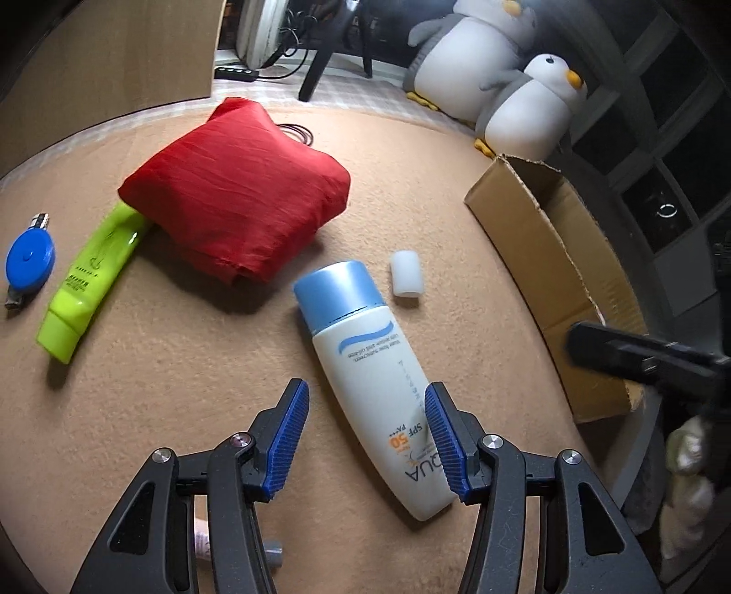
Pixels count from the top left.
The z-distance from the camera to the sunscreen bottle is 0.123 metres.
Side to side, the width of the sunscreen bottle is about 0.043 metres.
